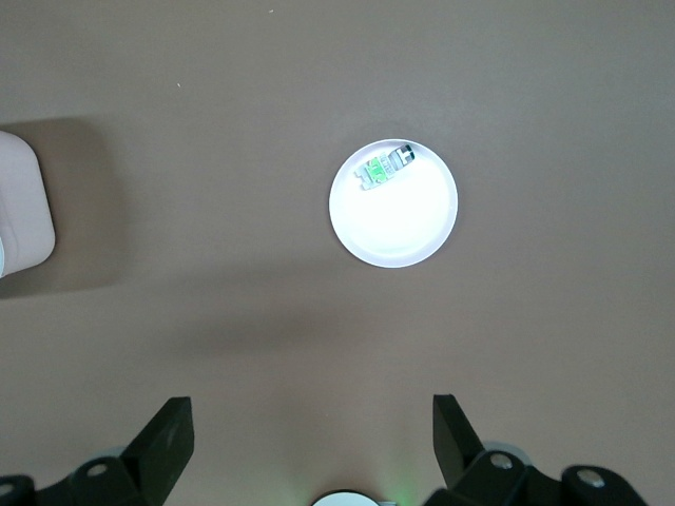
the pale pink plate @ [396, 227] width (mm): 187
measured distance the pale pink plate @ [396, 227] to the white lidded box @ [21, 211] (mm): 515
